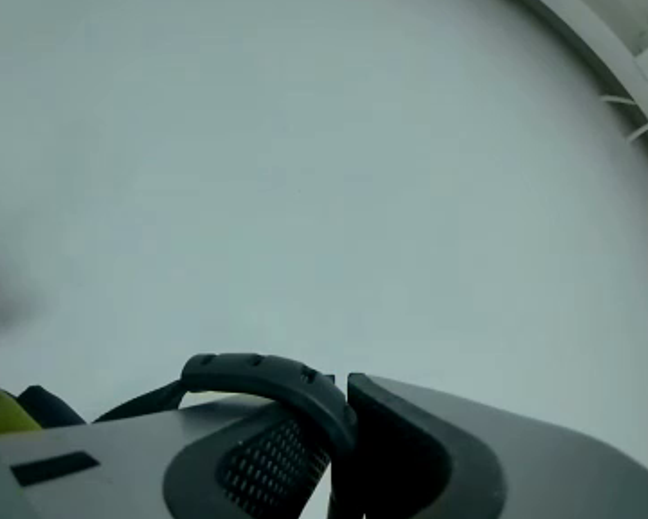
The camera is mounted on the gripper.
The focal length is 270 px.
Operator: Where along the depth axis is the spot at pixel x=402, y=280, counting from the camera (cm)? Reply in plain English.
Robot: Somewhere near 50.4 centimetres.
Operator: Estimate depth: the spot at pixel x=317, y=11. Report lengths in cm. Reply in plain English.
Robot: 55.8 centimetres or so.
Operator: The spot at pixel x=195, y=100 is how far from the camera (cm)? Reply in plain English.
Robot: Looks like 50.7 centimetres.
